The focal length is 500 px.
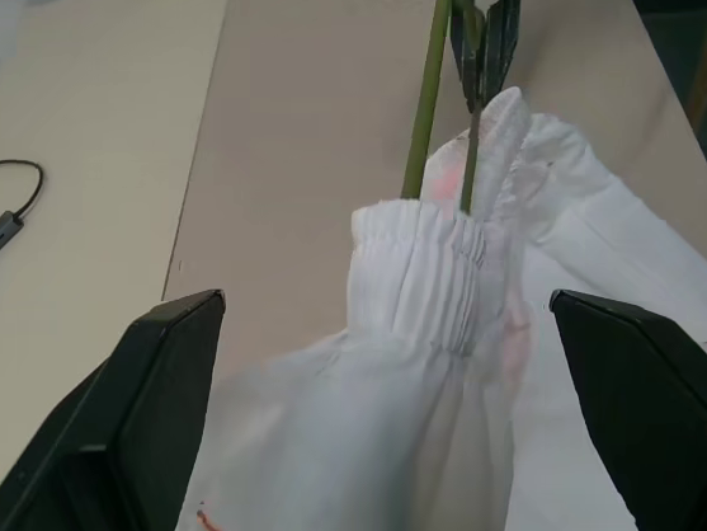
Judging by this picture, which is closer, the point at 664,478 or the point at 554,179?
the point at 664,478

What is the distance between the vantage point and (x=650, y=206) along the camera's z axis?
0.29m

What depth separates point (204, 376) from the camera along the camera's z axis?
0.09 m

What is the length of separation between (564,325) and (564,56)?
1.106 feet

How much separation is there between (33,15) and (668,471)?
3.136 feet

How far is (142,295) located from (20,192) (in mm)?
265

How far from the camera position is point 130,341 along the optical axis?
0.07 m

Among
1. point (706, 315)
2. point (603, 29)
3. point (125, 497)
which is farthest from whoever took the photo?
point (603, 29)

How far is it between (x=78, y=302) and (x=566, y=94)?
1.369 feet

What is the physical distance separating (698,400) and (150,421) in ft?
0.24

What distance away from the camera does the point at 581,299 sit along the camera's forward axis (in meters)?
0.10

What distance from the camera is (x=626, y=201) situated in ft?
0.94

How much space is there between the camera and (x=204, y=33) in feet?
1.85

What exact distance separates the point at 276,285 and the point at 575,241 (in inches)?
7.58

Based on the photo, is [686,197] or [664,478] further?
[686,197]

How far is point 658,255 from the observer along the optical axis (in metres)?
0.27

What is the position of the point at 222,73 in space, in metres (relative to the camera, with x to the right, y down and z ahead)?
(-0.134, -0.197, 0.514)

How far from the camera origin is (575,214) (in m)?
0.30

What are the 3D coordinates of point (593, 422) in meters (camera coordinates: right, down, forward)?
(0.043, 0.028, 0.089)

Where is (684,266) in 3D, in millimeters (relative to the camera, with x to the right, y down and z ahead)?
(173, 0, 262)

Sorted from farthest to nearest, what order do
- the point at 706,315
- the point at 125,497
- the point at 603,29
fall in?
the point at 603,29
the point at 706,315
the point at 125,497

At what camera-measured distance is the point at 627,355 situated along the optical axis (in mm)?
80

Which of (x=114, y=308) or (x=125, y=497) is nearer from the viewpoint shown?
(x=125, y=497)
